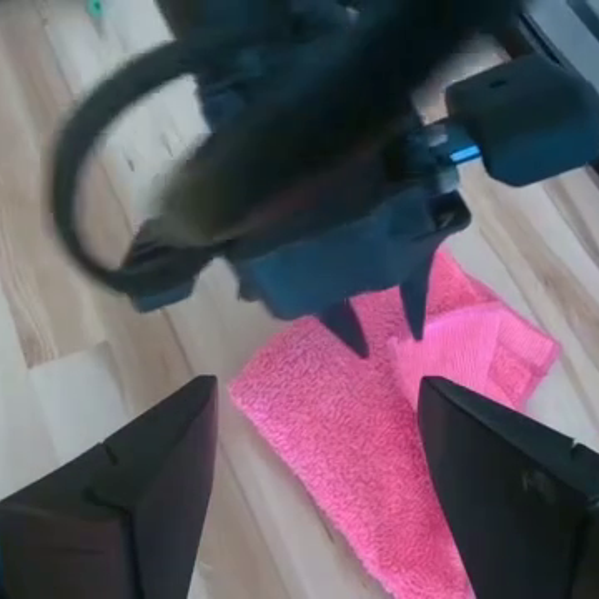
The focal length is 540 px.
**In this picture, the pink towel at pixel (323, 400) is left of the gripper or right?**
right

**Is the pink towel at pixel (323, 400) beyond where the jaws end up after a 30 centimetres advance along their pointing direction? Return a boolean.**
false

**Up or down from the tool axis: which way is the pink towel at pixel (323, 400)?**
down

